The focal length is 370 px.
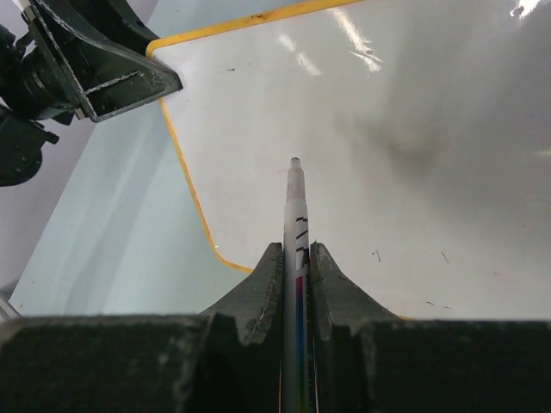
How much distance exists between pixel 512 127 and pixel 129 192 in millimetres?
518

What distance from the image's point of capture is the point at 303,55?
0.216m

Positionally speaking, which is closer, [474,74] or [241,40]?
[474,74]

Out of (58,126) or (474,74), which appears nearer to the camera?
(474,74)

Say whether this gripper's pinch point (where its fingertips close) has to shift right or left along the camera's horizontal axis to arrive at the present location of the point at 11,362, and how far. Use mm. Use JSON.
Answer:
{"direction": "left", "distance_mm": 32}

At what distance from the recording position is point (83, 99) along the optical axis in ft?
1.009

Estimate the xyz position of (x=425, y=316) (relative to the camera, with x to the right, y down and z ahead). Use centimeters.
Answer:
(10.8, 7.9, 25.8)

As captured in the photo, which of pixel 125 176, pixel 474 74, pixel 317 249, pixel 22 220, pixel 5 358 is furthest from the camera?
pixel 22 220

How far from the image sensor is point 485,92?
179 mm

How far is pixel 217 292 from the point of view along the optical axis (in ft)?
1.306

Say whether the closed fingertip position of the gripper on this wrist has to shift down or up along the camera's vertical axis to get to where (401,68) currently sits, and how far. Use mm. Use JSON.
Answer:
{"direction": "up", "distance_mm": 92}

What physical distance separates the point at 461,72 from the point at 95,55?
0.263 m

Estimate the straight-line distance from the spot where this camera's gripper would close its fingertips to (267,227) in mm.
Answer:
153

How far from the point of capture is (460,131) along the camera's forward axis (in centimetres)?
19.5

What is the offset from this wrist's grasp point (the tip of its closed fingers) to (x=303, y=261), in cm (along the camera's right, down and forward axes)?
(0.0, 0.1, -2.3)

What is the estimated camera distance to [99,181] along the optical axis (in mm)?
636

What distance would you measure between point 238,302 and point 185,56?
226 millimetres

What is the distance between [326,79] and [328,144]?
0.040 m

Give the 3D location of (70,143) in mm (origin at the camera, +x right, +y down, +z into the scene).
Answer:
(-400, -124, 748)

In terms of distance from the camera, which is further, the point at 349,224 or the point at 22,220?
the point at 22,220

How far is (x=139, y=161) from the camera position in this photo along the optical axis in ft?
1.921

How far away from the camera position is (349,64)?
0.206 meters

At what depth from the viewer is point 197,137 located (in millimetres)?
296

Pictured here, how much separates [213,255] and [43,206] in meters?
0.496

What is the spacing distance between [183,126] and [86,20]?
0.423 ft

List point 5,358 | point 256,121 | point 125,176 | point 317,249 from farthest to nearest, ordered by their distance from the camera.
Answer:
point 125,176 → point 256,121 → point 317,249 → point 5,358

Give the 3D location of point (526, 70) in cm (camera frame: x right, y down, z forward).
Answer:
(11.8, -6.4, 16.5)
